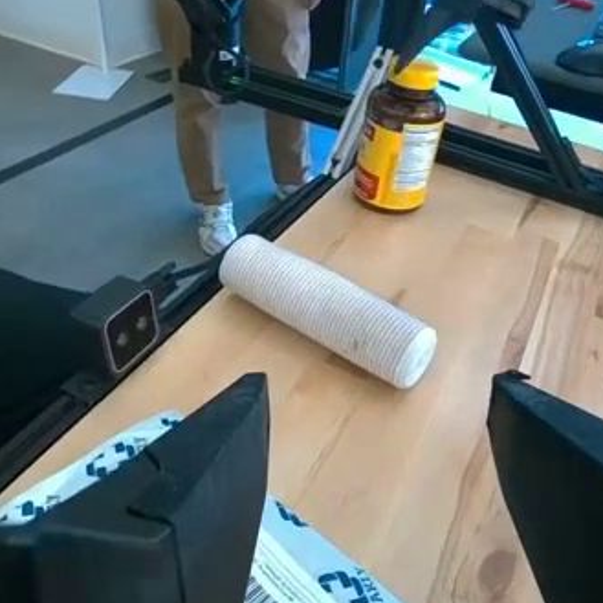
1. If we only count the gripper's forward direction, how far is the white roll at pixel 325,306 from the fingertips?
approximately 279 mm
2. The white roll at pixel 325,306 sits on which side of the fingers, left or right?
left
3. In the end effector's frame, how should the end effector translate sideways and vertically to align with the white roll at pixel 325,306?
left 15 mm, down 94 mm
